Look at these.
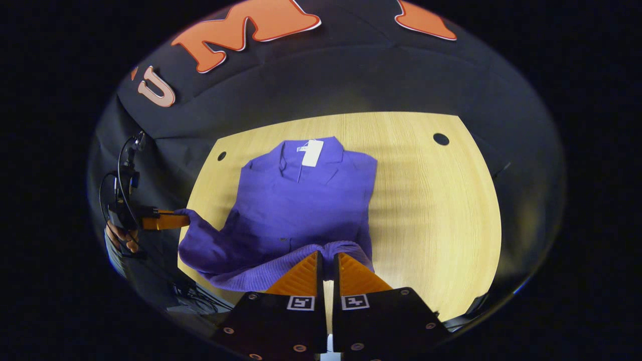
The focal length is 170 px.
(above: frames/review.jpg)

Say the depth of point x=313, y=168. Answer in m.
0.438 m
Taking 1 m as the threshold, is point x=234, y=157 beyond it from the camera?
nope
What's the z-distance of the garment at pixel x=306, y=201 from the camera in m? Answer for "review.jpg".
0.388 m
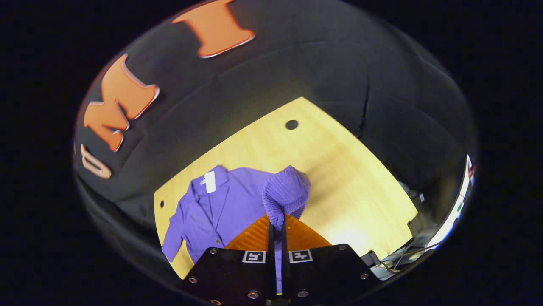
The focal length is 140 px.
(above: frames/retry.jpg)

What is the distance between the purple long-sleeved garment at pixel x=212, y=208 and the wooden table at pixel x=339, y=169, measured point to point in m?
0.452 m
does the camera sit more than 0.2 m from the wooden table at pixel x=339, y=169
yep
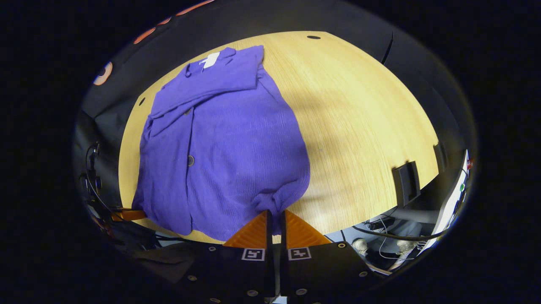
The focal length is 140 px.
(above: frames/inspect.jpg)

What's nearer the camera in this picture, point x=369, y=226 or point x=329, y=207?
point x=329, y=207
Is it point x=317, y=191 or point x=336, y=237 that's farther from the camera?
point x=336, y=237
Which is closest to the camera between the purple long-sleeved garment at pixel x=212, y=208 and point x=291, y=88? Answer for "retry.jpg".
the purple long-sleeved garment at pixel x=212, y=208
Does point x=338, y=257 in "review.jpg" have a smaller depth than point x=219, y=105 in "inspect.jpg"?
yep
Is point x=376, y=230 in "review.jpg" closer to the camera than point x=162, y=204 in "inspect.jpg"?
nope
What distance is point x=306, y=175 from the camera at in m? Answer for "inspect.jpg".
0.188 m
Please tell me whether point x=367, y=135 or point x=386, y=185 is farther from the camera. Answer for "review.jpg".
point x=367, y=135
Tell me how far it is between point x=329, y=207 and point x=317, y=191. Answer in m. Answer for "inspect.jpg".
0.036 m
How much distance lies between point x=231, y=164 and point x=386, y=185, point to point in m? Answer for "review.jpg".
0.554 m
